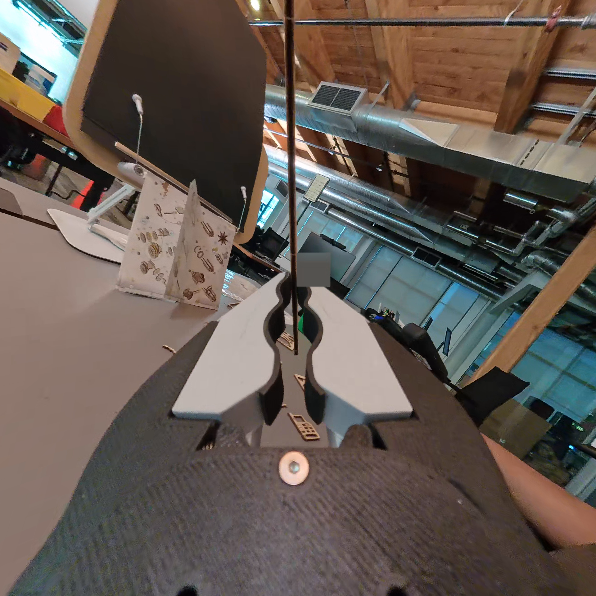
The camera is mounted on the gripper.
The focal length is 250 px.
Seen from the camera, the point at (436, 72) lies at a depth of 2.7 m.
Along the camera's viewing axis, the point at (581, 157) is 2.0 m out.
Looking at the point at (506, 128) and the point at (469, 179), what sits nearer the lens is the point at (506, 128).
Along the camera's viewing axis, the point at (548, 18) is 1.5 m out.
